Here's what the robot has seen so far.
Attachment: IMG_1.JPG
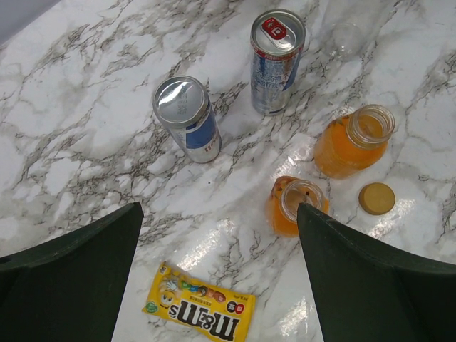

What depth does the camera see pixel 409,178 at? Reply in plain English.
Roughly 35.2 centimeters.
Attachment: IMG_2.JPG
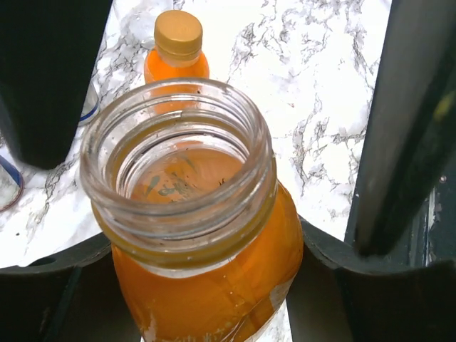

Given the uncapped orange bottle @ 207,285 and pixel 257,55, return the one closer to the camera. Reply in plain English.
The uncapped orange bottle @ 207,285 sits closer.
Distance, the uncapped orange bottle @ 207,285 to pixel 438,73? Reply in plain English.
About 6.5 centimeters, straight-line.
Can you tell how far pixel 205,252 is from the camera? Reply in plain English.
6.6 centimeters, roughly.
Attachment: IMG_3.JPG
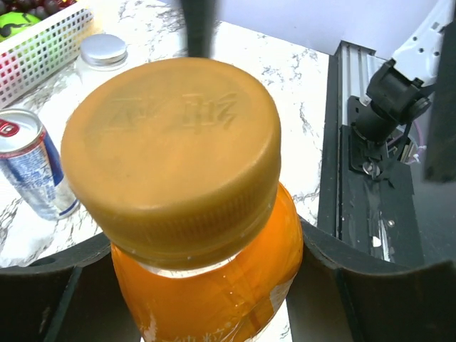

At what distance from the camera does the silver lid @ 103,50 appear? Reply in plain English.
Roughly 32.7 centimeters from the viewpoint.
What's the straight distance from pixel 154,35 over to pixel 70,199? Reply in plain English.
Straight line: 41.5 centimeters.
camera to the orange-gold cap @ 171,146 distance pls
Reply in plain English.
4.3 centimeters from the camera.
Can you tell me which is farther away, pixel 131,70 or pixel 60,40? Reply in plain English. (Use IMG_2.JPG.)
I think pixel 131,70.
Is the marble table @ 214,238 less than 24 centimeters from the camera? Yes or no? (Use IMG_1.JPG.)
no
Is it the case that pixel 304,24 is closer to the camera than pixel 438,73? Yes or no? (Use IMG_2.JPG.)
no
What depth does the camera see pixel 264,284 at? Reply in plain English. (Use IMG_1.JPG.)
The camera is 33.9 centimeters from pixel 264,284.
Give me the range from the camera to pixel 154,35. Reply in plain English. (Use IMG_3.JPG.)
I'd estimate 58.6 centimeters.
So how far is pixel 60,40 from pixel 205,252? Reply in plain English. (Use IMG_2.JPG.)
That's roughly 6.7 centimeters.
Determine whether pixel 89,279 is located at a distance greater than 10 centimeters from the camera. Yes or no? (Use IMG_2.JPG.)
no
